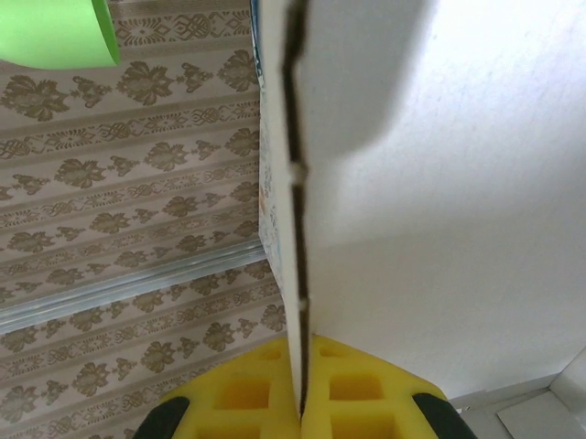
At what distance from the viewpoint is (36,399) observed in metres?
0.71

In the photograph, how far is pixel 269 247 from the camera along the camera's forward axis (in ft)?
2.59

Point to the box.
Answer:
[439,201]

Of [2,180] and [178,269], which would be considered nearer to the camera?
[2,180]

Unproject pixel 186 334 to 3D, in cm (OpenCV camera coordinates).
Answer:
(-24.8, 26.1, 80.7)

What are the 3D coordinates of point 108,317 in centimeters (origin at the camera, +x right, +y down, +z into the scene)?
(-42.8, 22.6, 81.1)

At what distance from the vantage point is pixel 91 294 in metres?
0.81

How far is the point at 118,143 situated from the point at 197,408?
1.860 ft

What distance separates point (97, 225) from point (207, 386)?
0.70 m

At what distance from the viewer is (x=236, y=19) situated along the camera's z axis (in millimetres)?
456

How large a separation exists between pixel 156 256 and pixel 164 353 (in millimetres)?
216

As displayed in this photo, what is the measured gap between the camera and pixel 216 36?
465 millimetres

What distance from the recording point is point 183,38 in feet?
1.49

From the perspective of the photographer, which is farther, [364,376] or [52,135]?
[52,135]

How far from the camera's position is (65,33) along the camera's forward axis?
254 mm

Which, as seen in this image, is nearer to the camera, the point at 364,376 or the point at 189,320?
the point at 364,376

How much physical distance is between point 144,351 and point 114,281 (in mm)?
178

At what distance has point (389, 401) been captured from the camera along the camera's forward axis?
6.2cm
